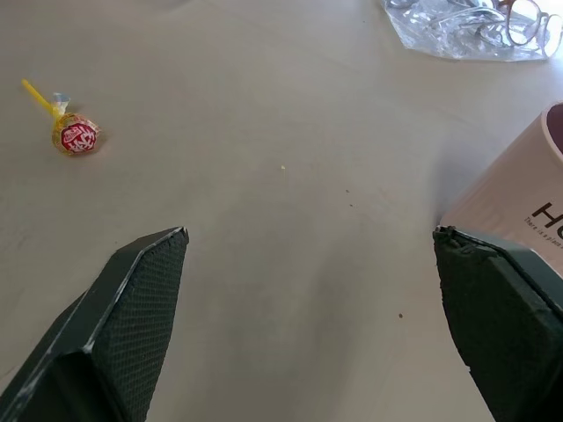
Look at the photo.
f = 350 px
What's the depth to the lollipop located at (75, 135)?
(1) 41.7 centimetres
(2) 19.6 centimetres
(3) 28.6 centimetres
(2) 19.6 centimetres
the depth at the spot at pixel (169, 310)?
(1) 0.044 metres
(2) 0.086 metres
(2) 0.086 metres
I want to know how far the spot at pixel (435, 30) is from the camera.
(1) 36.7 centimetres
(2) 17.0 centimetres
(1) 36.7 centimetres
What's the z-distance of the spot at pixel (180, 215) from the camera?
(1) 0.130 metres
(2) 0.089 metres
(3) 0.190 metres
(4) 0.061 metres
(3) 0.190 metres
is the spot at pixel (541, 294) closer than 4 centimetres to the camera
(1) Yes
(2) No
(2) No
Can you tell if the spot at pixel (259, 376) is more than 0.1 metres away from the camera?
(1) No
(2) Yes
(2) Yes
